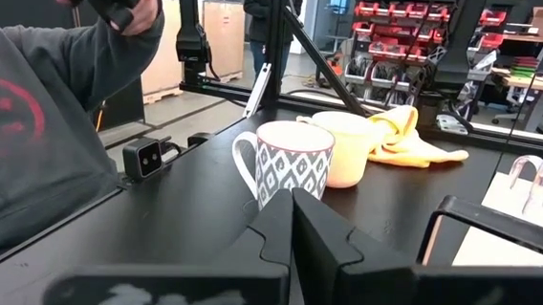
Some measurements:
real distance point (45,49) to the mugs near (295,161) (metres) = 0.450
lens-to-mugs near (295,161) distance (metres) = 0.302
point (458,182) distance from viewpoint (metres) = 0.495
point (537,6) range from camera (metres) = 3.029
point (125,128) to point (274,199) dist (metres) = 2.744
